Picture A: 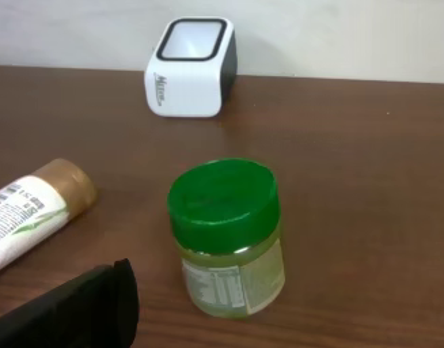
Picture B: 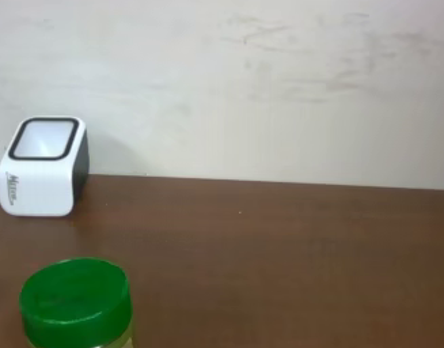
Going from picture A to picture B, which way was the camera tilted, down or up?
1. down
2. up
2
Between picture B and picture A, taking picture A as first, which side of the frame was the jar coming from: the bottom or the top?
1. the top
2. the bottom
1
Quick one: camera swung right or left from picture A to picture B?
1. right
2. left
1
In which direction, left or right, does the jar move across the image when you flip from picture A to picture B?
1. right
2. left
2
